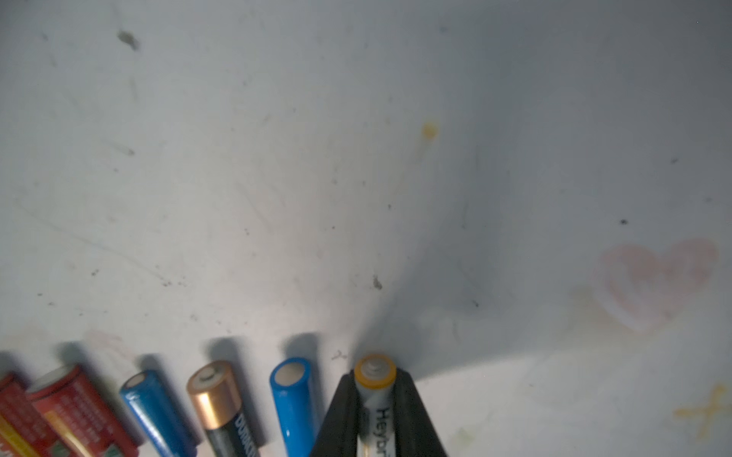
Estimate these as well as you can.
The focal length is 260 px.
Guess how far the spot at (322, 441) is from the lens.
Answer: 6.3 cm
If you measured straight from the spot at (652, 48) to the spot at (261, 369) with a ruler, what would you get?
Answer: 15.0 cm
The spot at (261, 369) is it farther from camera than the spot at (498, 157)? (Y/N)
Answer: Y
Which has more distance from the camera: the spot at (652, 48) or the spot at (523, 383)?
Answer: the spot at (523, 383)
